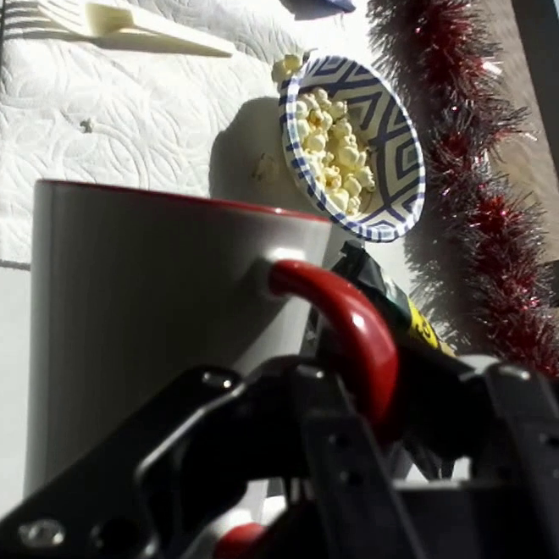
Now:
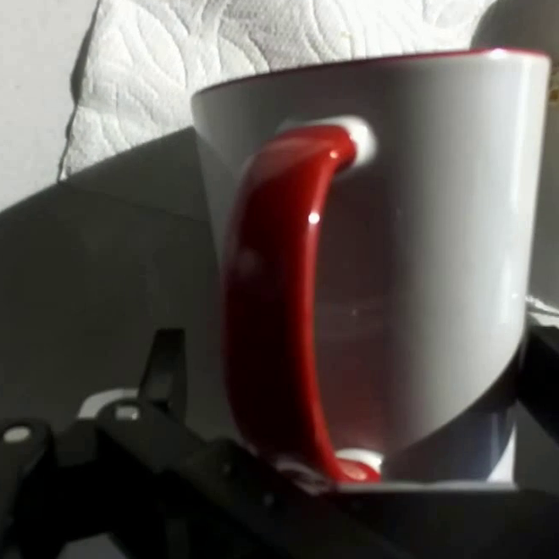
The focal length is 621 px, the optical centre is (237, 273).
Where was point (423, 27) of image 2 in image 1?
[178, 149]
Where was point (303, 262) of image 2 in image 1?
moved
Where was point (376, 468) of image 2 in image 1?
hidden
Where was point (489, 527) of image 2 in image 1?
on the gripper
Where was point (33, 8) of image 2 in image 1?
out of view
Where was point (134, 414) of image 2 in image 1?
on the gripper
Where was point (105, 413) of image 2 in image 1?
on the gripper
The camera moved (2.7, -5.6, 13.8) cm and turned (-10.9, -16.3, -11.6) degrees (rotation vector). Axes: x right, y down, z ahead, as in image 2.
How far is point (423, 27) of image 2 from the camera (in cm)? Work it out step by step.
Same point in image 1: (178, 149)
Lens distortion: small
Without the rotation = (178, 149) rotated by (10.9, 16.3, 11.6) degrees = (399, 24)
Shift in x = 399 - 423 = -24 px
Pixels from centre = 399 - 237 = 162 px
Depth = (focal length * move right - pixels from centre * move ahead) / shift = (621 * 2.7 - 162 * 13.8) / (-24) = (1676.7 - 2235.6) / (-24) = -558.9 / (-24) = 23.3 cm
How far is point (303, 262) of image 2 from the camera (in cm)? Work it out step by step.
Same point in image 1: it moved, so can't triangulate
Depth ~ 10.8 cm
